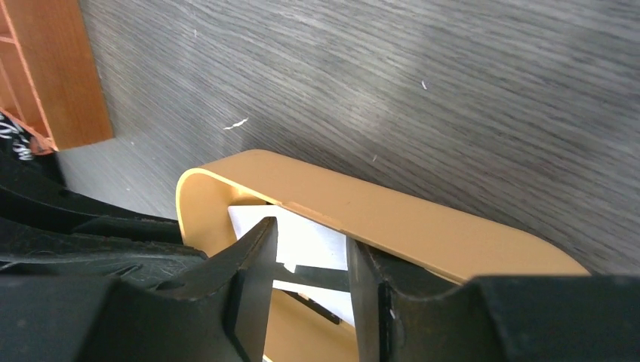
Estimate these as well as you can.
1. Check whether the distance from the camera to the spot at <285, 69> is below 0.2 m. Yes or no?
yes
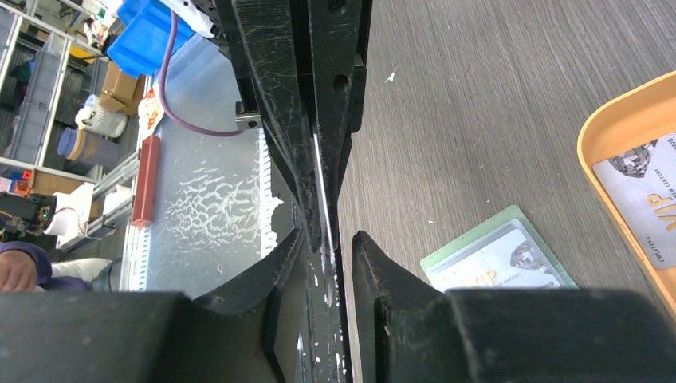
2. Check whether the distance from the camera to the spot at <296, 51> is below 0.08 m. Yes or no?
no
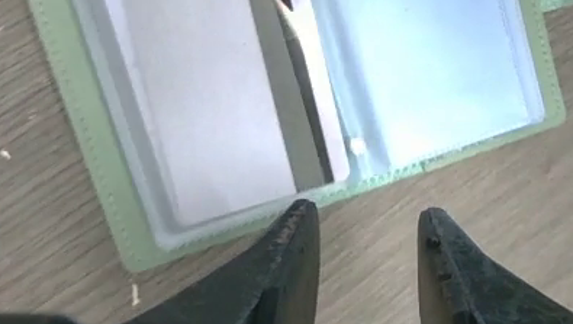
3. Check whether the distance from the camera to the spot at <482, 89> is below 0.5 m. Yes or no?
yes
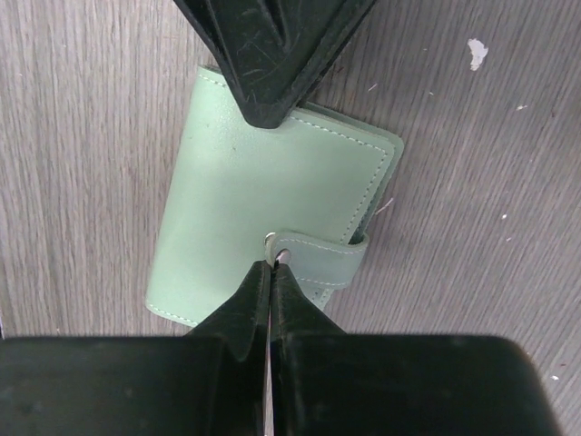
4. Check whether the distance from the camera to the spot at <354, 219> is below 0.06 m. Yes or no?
no
